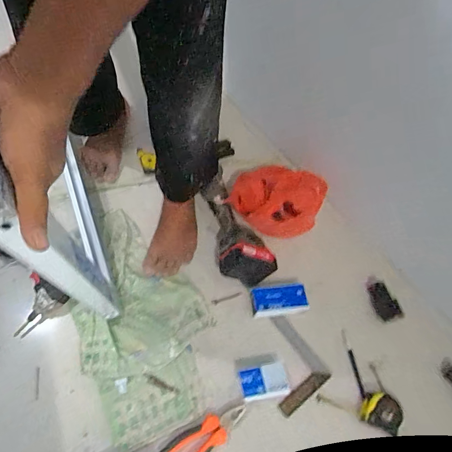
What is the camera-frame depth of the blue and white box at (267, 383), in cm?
69.2
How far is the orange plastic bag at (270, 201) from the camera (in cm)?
80.8
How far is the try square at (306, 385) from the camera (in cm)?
72.6
